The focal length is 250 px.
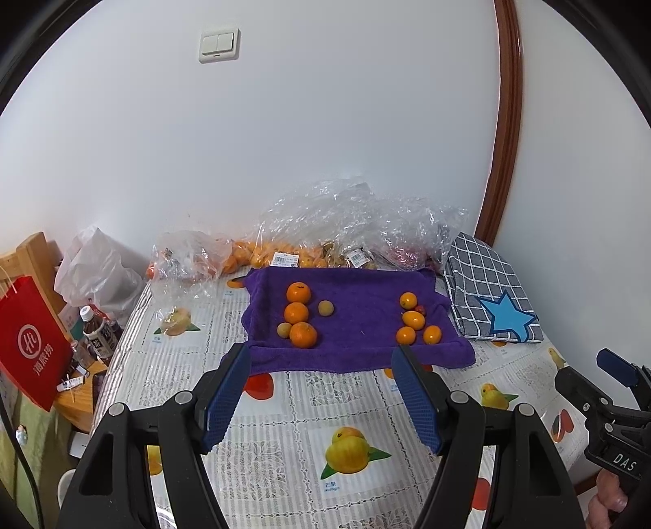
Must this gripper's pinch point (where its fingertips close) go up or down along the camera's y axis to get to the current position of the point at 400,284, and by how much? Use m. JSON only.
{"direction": "up", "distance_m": 0.030}

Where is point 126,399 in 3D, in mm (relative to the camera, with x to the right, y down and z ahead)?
(-280, 168, 249)

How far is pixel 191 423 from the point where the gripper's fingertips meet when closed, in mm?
80

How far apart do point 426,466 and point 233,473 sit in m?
0.227

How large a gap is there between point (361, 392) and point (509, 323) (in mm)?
356

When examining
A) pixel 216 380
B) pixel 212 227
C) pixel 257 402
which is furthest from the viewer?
pixel 212 227

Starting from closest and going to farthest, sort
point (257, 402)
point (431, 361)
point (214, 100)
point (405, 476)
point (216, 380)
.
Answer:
1. point (216, 380)
2. point (405, 476)
3. point (257, 402)
4. point (431, 361)
5. point (214, 100)

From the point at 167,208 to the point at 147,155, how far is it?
0.489ft

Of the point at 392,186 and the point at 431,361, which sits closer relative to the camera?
the point at 431,361

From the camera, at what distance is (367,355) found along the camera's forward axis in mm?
335

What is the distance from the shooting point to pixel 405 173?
0.587 m

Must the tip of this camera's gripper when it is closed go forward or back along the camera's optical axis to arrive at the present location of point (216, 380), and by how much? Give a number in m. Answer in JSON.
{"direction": "back", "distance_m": 0.048}

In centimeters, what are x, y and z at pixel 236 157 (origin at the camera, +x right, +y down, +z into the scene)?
(-19.2, -28.4, 49.4)

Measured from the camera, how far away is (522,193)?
534 millimetres

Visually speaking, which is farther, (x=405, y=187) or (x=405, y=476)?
(x=405, y=187)

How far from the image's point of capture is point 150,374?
0.966 ft

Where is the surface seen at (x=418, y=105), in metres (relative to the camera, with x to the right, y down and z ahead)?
(0.245, -0.449, 0.482)

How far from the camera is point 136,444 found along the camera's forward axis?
5.1 centimetres

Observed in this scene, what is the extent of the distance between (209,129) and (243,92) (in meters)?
0.113

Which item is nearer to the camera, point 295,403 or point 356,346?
point 295,403

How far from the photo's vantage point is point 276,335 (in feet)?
1.266

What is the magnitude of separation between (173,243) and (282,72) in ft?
1.436

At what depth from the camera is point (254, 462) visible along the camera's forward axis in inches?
8.77

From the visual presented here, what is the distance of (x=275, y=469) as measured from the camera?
219 millimetres

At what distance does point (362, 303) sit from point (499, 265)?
410 mm

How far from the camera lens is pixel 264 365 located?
33.0cm

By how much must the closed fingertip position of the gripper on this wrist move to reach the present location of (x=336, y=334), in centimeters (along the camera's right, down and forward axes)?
(2.5, 5.0, 26.9)
